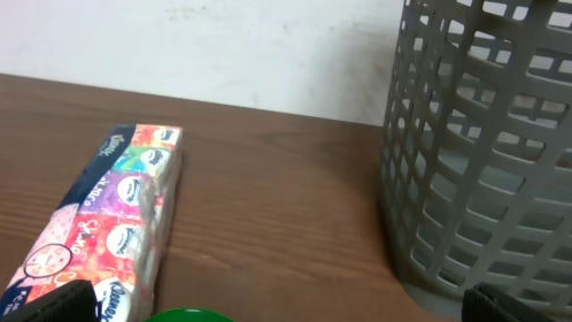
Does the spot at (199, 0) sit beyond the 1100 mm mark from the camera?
no
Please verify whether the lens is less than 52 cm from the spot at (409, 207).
yes
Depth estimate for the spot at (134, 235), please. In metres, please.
0.267 m
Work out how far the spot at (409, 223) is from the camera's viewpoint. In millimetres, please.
297 mm
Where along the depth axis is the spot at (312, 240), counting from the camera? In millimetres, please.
364 mm
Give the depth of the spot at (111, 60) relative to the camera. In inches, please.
23.3 in
